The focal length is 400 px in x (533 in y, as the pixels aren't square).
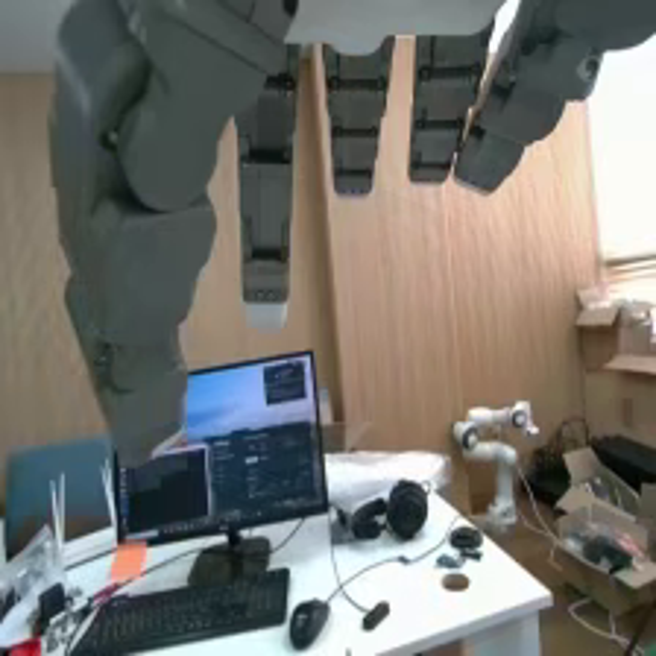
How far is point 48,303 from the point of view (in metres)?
2.562

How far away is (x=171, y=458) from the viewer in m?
1.050

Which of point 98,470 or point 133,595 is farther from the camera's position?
point 98,470

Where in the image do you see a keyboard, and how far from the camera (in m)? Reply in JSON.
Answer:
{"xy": [191, 613], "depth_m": 0.872}

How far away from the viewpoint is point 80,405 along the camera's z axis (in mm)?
2576

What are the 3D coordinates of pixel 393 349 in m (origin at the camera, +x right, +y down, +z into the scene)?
(0.410, 0.117, 2.683)

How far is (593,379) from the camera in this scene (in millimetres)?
3036

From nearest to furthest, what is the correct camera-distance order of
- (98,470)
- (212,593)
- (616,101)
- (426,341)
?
1. (212,593)
2. (98,470)
3. (426,341)
4. (616,101)

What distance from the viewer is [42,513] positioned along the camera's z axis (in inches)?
85.90

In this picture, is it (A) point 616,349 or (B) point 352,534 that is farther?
(A) point 616,349

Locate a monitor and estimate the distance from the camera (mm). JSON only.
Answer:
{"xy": [244, 440], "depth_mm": 1060}

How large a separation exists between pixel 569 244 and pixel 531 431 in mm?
1213

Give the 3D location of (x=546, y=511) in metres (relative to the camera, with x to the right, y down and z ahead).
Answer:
(1.509, 0.981, 2.810)

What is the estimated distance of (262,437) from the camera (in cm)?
106.3

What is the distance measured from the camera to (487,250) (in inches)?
116.29

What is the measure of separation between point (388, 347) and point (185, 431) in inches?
70.37

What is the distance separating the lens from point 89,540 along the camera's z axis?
1.278m

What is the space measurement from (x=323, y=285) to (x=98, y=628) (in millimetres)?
2196

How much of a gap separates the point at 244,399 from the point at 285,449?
0.148 meters
